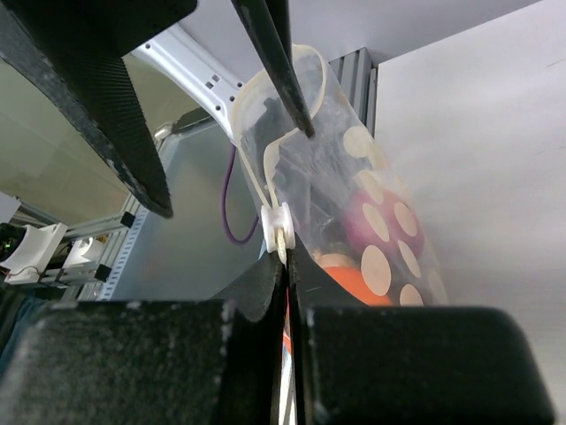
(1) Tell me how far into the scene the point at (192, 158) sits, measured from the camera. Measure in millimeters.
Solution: ~770 mm
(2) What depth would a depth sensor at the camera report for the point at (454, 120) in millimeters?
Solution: ~433 mm
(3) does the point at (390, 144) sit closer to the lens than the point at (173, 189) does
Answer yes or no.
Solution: Yes
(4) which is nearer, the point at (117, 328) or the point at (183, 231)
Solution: The point at (117, 328)
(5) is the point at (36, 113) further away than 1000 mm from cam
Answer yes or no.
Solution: Yes
